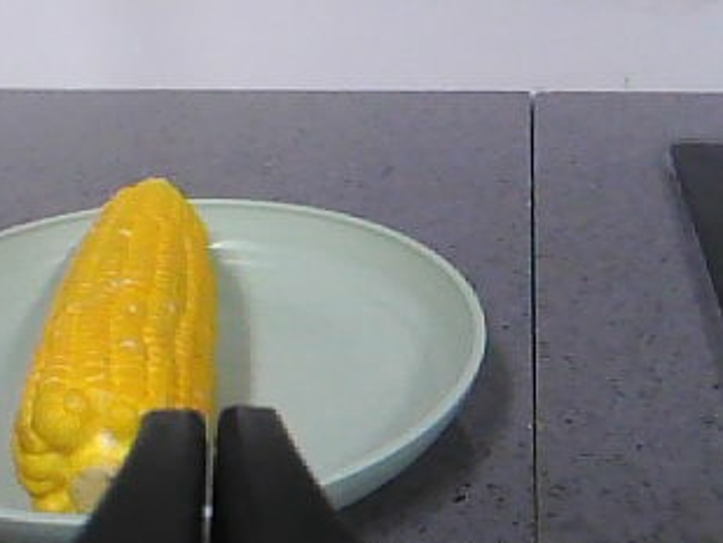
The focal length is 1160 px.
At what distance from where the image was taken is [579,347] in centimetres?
39.2

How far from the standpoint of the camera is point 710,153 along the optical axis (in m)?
0.551

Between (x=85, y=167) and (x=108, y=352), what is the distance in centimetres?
29.4

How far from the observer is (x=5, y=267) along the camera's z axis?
0.408 metres

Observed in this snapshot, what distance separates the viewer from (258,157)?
1.860 feet

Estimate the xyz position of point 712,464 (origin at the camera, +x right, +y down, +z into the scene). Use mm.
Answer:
(94, 52, 332)

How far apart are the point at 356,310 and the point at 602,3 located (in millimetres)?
311

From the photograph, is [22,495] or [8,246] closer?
[22,495]

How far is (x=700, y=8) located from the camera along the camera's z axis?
2.051 ft

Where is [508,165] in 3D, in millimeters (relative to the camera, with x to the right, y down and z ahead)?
(69, -50, 551)

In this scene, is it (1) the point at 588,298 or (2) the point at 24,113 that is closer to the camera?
(1) the point at 588,298

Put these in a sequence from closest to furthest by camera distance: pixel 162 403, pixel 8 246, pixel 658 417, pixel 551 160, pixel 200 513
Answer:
pixel 200 513, pixel 162 403, pixel 658 417, pixel 8 246, pixel 551 160

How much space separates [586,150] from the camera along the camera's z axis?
0.566 metres

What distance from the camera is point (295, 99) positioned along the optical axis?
2.141ft

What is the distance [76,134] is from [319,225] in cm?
23.9

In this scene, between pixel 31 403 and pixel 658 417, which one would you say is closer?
pixel 31 403

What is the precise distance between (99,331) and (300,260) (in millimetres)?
133

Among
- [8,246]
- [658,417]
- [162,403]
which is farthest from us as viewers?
[8,246]

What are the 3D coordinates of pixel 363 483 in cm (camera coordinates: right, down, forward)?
(0.1, 5.1, 28.3)

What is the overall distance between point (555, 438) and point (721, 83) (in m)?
0.364

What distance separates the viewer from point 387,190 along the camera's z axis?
52.7 centimetres

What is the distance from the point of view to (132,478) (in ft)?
0.321

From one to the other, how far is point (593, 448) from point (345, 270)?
112mm
